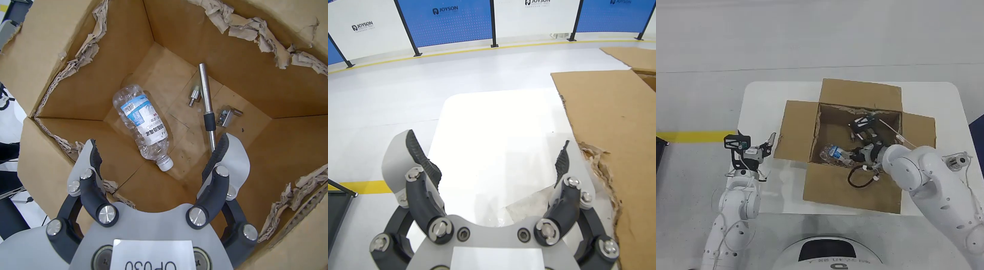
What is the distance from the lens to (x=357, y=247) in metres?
0.786

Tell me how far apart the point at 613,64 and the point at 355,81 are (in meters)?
3.938

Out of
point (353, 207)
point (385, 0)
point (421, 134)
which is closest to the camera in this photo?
point (353, 207)

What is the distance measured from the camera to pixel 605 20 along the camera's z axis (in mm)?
2312

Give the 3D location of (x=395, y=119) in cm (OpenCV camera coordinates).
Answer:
(-102.6, -16.3, 149.8)

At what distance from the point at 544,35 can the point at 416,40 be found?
89.58 inches

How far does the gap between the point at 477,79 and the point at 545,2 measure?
5.641ft

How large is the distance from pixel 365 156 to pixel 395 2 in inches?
93.25

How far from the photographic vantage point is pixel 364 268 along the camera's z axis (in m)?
0.714

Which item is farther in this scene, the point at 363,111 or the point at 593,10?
the point at 593,10

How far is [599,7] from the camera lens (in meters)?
2.164

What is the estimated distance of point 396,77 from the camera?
2097 millimetres

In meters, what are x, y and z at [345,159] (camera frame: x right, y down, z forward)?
(-1.335, 0.224, 1.219)

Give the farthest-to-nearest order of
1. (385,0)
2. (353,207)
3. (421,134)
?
(385,0) > (421,134) > (353,207)

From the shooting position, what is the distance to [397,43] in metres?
2.443

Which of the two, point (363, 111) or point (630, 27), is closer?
point (363, 111)

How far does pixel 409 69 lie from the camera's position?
2218 millimetres

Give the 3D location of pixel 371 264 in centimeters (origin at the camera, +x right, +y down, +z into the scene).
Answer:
(-68.8, 73.9, 73.0)

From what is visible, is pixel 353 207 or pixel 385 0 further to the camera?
pixel 385 0

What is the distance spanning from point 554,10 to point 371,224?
11.339ft

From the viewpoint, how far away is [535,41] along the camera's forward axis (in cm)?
258.6

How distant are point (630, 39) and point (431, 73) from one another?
371.5 centimetres

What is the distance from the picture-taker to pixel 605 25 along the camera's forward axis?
7.787ft
